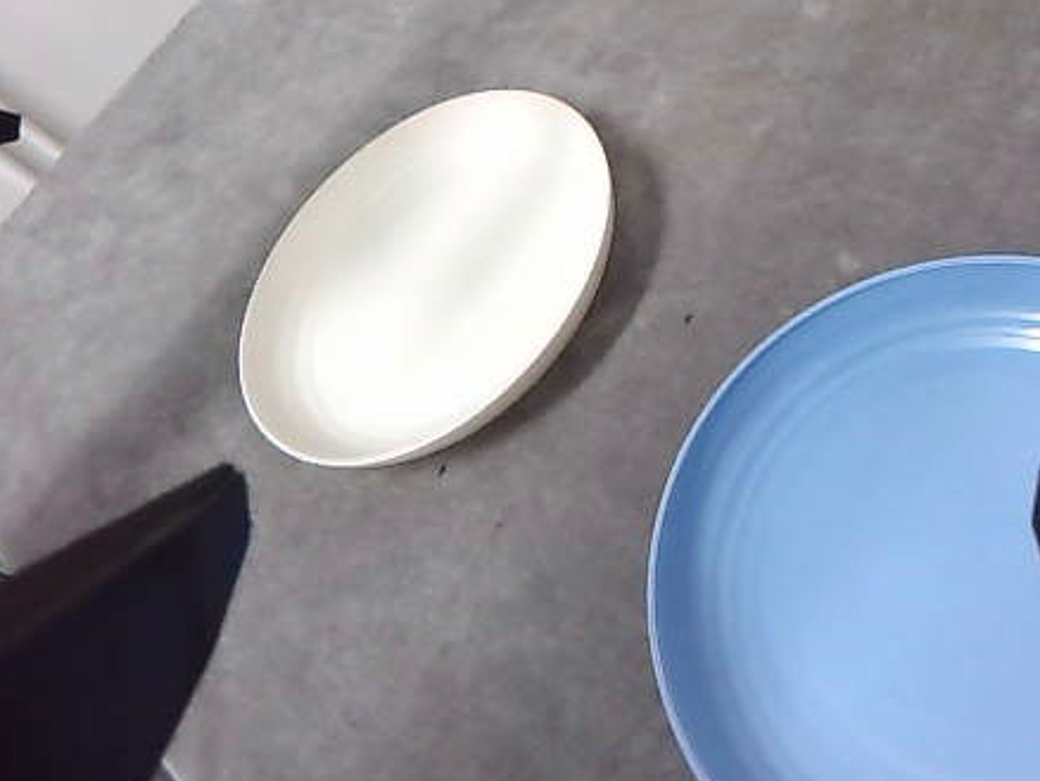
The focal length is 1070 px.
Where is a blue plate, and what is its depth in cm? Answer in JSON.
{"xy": [1003, 540], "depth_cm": 32.6}
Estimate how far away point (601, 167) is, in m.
0.469
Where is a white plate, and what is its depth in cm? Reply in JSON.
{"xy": [435, 274], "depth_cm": 51.2}
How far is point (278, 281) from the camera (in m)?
0.531
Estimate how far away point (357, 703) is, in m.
0.400
